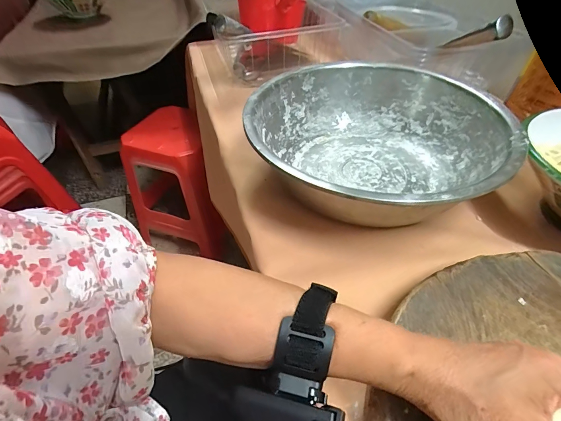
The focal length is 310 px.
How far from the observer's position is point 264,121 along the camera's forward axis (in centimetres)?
46.0

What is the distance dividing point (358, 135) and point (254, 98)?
213 millimetres

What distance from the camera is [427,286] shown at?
0.298 meters

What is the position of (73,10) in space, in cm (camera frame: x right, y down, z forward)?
(-72.4, -70.0, 107.8)

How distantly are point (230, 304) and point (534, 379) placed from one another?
0.580 feet

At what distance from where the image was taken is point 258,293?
0.704ft

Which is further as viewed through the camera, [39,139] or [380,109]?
[39,139]

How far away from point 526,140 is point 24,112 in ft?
4.280

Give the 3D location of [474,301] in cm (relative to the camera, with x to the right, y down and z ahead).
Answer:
(18.1, 8.5, 28.7)

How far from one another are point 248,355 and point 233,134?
1.387ft

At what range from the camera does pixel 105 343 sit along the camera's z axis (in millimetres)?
187

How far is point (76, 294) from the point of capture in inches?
6.72

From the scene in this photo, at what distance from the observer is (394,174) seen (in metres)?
0.479

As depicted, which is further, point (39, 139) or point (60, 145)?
point (60, 145)

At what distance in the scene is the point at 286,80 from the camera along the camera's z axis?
49.4 cm

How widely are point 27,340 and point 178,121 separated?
0.983 metres

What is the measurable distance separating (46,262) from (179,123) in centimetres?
95.3

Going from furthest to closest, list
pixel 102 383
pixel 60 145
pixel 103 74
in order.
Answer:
pixel 60 145
pixel 103 74
pixel 102 383

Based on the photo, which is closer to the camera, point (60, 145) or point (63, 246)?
point (63, 246)

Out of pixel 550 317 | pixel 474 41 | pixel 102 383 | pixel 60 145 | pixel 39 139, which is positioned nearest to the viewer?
pixel 102 383

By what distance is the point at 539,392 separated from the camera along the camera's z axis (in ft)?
0.538

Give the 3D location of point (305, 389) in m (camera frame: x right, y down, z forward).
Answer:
(0.017, 0.120, 0.207)

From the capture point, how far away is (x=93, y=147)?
135.6 centimetres
